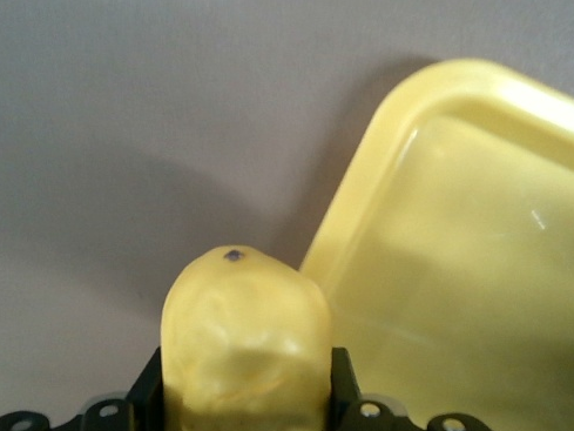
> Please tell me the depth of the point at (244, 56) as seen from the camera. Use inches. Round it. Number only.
8
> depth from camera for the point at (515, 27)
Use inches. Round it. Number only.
8
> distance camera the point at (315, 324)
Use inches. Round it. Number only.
5
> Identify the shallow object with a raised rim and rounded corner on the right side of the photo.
It is a yellow plastic tray.
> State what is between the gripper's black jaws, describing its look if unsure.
A rounded yellow object, like a potato
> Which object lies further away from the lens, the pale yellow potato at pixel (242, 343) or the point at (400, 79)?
point at (400, 79)
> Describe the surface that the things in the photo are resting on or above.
It is a plain, smooth grey surface.
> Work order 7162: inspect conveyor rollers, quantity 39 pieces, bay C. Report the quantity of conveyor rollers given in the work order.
The work order gives a quantity of 39 pieces.
